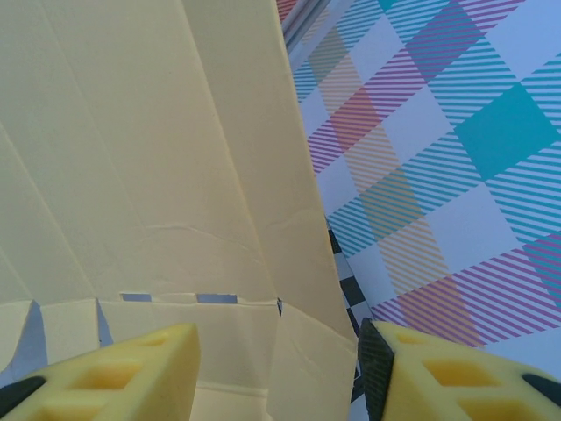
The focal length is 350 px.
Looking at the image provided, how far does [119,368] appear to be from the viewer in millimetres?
70

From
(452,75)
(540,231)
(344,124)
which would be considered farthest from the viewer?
(344,124)

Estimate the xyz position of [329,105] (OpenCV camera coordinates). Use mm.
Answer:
(102, -204, 662)

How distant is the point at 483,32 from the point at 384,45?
0.536ft

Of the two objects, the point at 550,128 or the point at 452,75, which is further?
the point at 452,75

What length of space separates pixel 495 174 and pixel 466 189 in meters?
0.04

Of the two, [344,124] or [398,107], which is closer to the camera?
[398,107]

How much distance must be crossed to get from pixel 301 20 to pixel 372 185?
424mm

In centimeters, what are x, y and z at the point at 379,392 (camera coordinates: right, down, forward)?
(2.4, 4.2, 8.0)

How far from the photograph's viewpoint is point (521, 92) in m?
0.40

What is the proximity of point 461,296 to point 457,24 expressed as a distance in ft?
1.22

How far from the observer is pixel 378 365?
0.263ft

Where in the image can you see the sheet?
[132,175]

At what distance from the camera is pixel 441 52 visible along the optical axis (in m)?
0.49

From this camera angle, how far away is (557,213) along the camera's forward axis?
36.2 cm

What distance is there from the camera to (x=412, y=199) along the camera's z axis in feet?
1.63

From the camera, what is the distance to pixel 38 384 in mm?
61

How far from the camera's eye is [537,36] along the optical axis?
396mm
